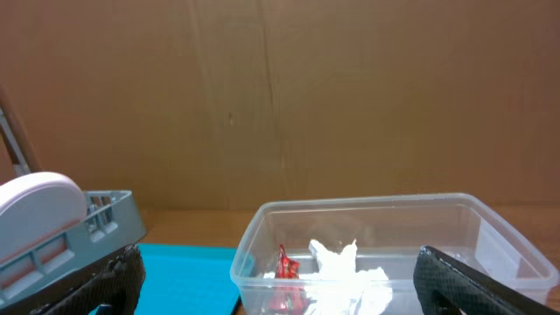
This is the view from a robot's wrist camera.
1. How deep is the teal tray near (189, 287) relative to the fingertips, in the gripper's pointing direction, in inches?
The gripper's remaining advance to be level with the teal tray near (189, 287) is 9.8 in.
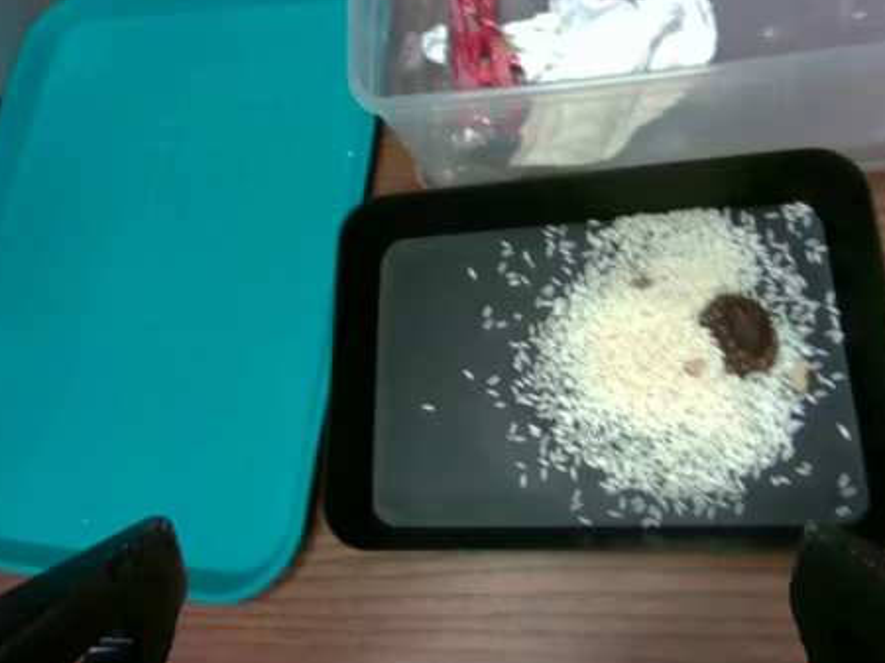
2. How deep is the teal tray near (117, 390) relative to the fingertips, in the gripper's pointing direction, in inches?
The gripper's remaining advance to be level with the teal tray near (117, 390) is 10.6 in.
